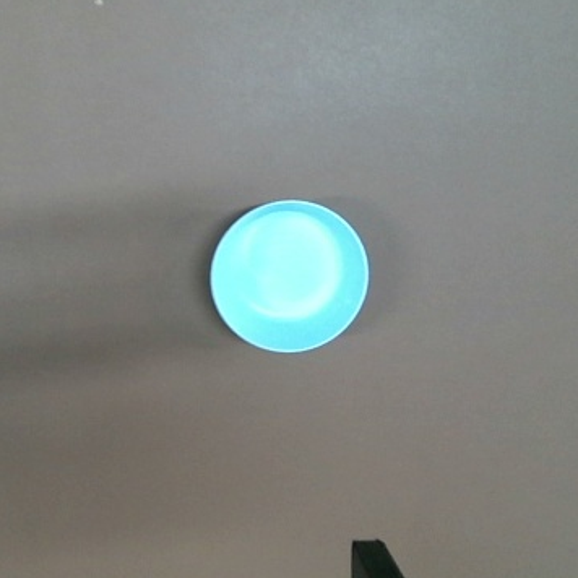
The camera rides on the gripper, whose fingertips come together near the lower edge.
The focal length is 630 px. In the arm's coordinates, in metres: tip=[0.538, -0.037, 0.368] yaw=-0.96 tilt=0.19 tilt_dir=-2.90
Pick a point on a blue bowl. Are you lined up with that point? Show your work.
Blue bowl: at (289, 263)
Going straight down, the gripper lands at: (221, 268)
Offset right in the image ≈ 0.055 m
Offset up in the image ≈ 0.000 m
Image right, in the arm's axes = (cos(yaw), sin(yaw)) = (cos(-0.96), sin(-0.96)) = (0.574, -0.819)
Image up, in the arm's axes = (-sin(yaw), cos(yaw)) = (0.819, 0.574)
Move = offset right × image right + offset up × image up = 0.055 × (0.574, -0.819) + 0.000 × (0.819, 0.574) = (0.032, -0.045) m
Goal = tip + move = (0.538, -0.037) + (0.032, -0.045) = (0.570, -0.082) m
Distance to move = √(0.032² + (-0.045)²) = 0.055 m
Lined up (within 0.02 m)? 0.055 ≥ 0.02, so no
